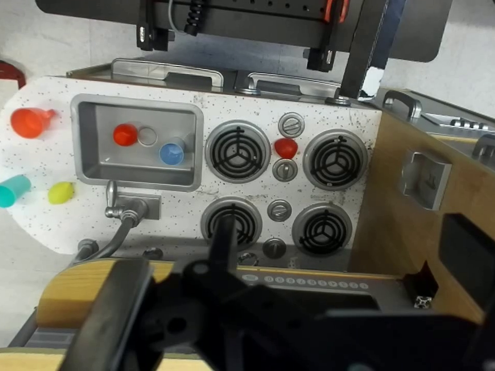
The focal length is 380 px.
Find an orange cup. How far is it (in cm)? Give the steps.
Pixel: (31, 119)
Edges: (33, 107), (33, 138)
Apparent size = 138 - 107 = 31 px
Real size ≈ 5.5 cm
Distance from the camera = focal length · real size / apparent size = 380 · 5.5 / 31 = 67.4 cm
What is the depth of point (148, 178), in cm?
78.4
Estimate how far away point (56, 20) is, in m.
1.142
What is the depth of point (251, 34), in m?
0.656
